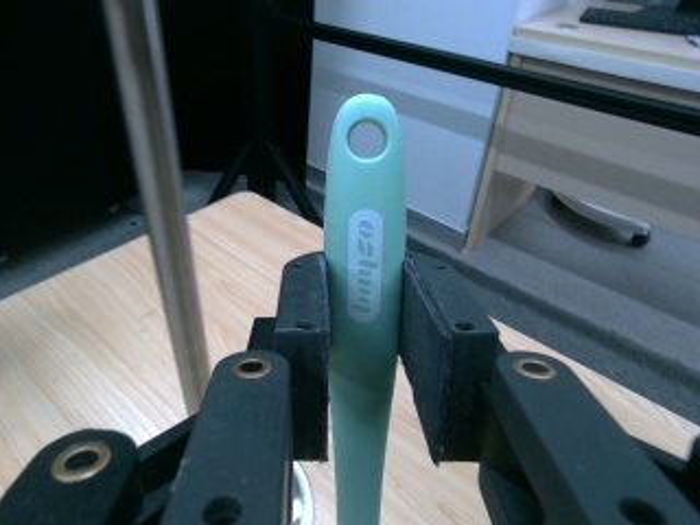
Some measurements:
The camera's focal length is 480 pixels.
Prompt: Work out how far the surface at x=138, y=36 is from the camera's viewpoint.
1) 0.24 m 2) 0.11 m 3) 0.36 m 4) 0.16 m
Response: 4)

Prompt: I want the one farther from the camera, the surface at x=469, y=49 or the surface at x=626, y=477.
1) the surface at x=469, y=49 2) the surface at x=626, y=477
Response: 1)

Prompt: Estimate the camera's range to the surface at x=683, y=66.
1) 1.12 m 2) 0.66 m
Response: 1)

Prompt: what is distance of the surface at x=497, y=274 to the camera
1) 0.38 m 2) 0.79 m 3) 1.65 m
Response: 3)

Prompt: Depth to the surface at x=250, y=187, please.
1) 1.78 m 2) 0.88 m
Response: 1)

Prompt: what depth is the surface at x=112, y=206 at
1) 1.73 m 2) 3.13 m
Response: 1)

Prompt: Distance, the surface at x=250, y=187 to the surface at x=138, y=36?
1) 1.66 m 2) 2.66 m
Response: 1)

